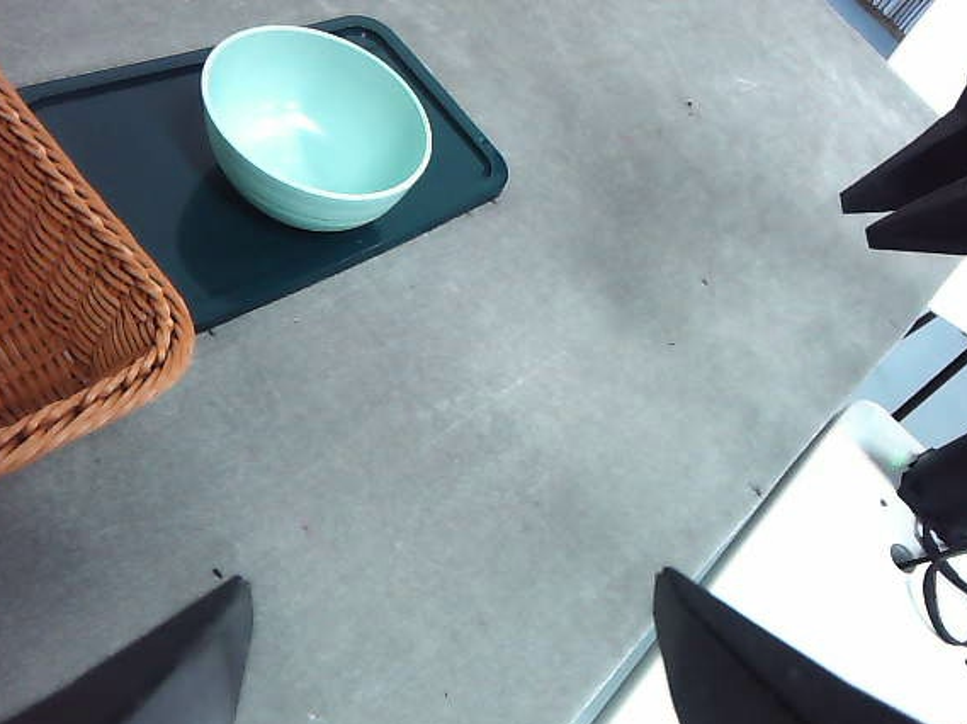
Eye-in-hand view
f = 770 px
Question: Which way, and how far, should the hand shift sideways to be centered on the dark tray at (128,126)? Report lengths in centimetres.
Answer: 18.0 cm left

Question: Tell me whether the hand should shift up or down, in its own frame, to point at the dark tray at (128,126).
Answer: up

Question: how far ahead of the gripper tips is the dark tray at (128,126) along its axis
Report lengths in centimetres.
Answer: 34.6 cm

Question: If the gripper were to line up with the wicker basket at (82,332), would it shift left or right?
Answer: left

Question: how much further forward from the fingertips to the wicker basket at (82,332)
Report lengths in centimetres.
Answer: 22.2 cm

